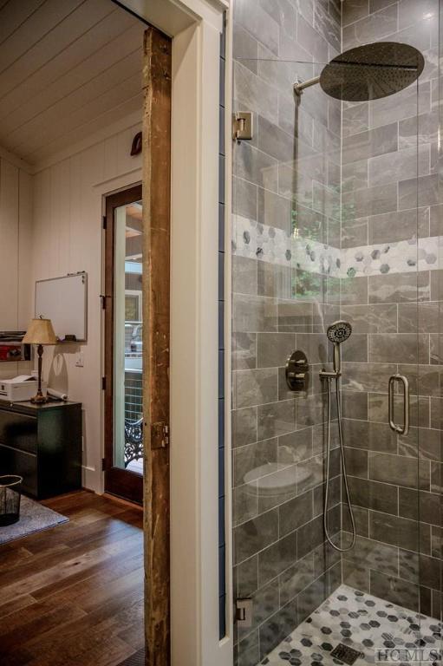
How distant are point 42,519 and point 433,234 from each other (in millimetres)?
3098

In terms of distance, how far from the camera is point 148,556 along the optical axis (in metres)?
1.45

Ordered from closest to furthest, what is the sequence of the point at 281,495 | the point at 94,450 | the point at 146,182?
the point at 146,182, the point at 281,495, the point at 94,450

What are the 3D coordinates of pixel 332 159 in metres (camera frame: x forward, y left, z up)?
(1.98, -0.52, 0.81)

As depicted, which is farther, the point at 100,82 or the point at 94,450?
the point at 94,450

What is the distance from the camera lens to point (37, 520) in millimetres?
3051

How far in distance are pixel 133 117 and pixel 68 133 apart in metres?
0.82

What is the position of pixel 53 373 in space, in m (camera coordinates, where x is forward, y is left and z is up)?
(4.14, 1.63, -0.39)

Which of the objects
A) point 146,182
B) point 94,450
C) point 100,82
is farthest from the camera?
point 94,450

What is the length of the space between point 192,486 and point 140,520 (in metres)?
1.93

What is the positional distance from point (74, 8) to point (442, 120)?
6.87 ft

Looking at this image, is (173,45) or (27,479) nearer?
(173,45)

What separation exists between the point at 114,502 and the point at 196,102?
299 cm

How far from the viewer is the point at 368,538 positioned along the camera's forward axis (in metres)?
1.94

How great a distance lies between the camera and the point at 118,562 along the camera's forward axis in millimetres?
2500

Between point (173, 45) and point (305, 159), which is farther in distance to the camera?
point (305, 159)

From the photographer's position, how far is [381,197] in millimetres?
1951

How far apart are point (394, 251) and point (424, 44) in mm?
1037

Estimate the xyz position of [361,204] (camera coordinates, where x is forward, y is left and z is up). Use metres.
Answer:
(1.99, -0.65, 0.60)

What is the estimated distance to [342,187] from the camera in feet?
6.51

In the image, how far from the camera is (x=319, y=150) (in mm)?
1944

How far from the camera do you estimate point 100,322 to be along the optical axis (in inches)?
140

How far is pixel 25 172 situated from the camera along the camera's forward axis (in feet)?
14.4
